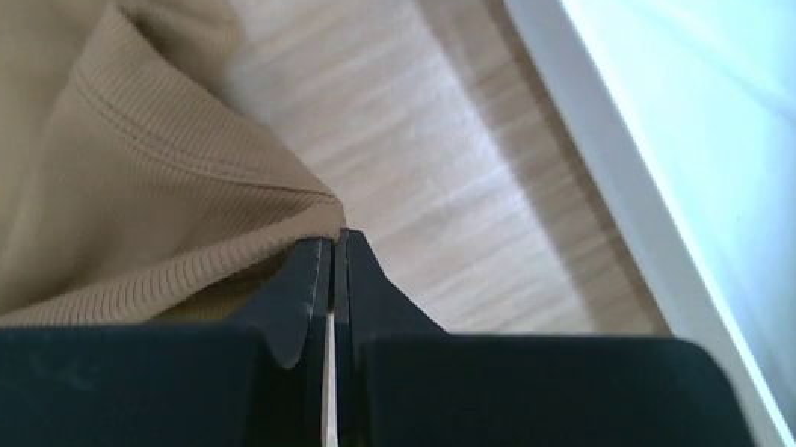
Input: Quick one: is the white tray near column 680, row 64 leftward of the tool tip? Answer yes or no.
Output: No
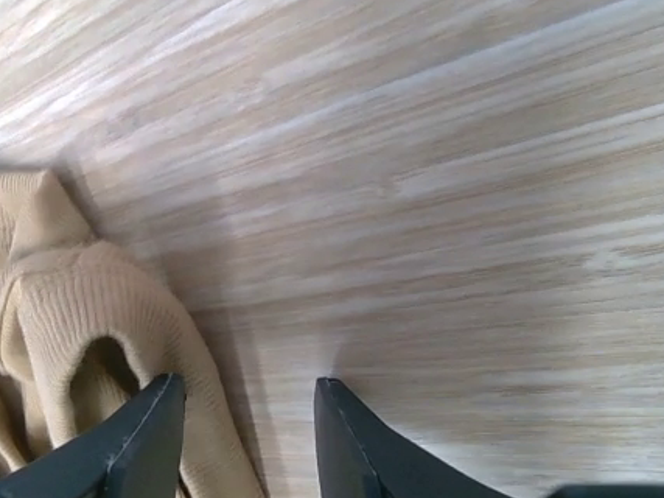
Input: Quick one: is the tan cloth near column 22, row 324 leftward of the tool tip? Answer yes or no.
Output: Yes
